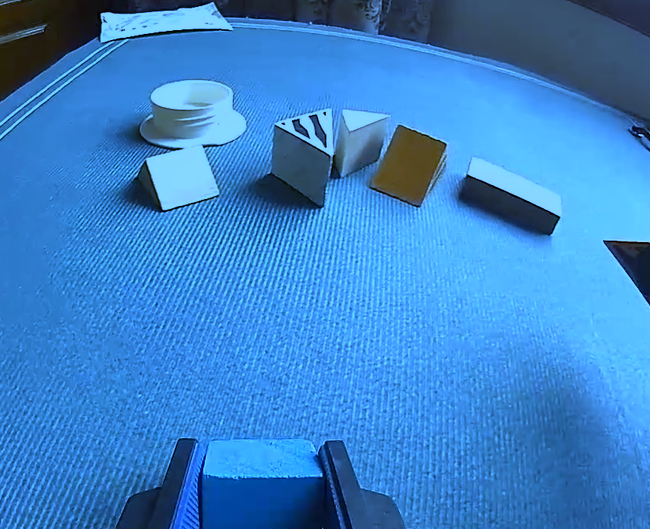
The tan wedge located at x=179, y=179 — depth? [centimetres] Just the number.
21.6
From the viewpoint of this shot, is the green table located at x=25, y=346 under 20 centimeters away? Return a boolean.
true
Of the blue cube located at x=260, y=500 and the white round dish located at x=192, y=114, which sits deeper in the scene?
white round dish
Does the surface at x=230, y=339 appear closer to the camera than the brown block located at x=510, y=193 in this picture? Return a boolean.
true
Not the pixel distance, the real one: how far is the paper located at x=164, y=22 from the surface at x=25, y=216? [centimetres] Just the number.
37.6
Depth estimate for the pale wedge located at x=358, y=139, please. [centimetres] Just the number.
24.7
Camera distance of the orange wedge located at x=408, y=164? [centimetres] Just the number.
24.9
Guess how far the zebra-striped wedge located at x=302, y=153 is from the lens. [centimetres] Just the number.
22.4
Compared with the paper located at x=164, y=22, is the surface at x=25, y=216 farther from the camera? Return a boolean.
false
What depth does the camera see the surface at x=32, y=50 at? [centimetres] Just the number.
80.9
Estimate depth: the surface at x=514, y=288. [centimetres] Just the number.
20.9
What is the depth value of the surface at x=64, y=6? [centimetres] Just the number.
81.3
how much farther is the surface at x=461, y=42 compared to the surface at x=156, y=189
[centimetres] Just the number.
53.2
